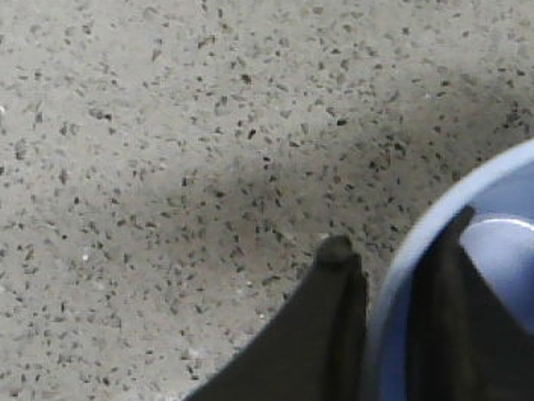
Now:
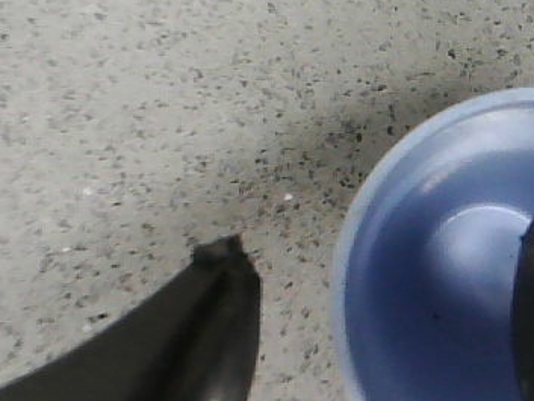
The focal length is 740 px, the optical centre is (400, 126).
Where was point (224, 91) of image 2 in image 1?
out of view
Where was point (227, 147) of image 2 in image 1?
out of view
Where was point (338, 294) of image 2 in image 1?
moved
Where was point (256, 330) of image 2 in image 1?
on the gripper
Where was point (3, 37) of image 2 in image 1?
out of view
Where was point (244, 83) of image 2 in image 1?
out of view
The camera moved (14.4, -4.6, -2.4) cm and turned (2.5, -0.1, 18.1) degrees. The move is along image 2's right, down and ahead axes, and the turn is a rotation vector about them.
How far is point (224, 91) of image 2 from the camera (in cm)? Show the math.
Same point in image 1: out of view, so can't triangulate
Depth ≈ 24.6 cm
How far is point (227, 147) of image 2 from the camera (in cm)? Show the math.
Same point in image 1: out of view, so can't triangulate
Depth ≈ 24.2 cm
